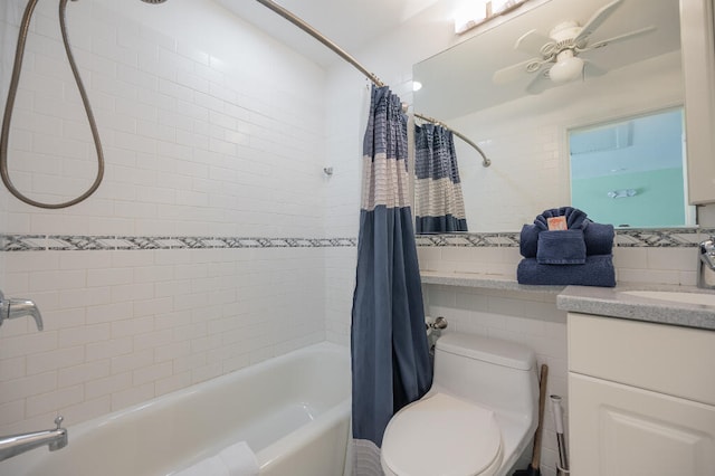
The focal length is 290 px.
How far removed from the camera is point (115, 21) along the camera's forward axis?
4.46 ft

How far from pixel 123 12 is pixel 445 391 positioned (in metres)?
2.35

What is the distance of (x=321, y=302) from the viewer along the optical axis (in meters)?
2.26

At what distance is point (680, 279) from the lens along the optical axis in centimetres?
107

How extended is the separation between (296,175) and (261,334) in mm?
1115

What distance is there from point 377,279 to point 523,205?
0.81 m

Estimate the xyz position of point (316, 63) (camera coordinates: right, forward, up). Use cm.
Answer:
(-32, 228, 136)

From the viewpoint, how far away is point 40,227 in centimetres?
117

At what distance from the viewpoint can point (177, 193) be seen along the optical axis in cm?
154

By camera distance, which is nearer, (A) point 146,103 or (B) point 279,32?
(A) point 146,103

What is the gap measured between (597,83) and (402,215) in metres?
1.01

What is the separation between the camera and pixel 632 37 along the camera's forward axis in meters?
1.20

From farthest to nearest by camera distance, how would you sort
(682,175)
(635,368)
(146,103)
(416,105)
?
(416,105) > (146,103) > (682,175) > (635,368)

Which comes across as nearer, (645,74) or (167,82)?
(645,74)

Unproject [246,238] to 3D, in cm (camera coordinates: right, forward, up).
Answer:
(-70, 183, 0)

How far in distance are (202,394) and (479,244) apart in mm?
1659

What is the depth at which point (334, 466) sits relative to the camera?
4.26ft

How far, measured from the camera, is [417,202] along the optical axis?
5.83 feet

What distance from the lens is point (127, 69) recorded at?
4.56 ft

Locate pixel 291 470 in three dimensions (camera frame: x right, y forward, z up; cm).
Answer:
(-25, 110, -88)

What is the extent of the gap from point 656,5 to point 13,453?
8.13 ft

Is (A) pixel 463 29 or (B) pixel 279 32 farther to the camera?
(B) pixel 279 32

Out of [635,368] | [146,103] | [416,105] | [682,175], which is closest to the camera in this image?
[635,368]
